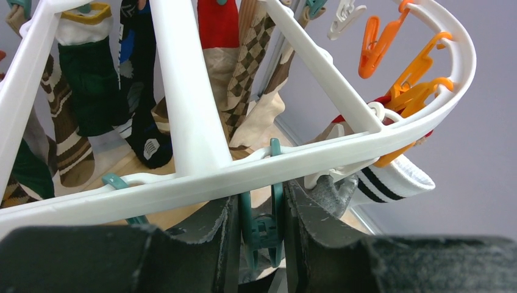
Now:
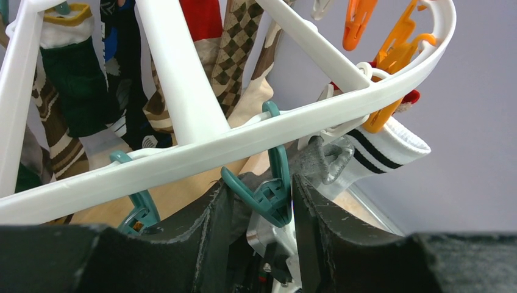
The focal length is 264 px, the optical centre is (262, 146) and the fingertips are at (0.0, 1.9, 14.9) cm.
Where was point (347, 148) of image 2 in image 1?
[352, 178]
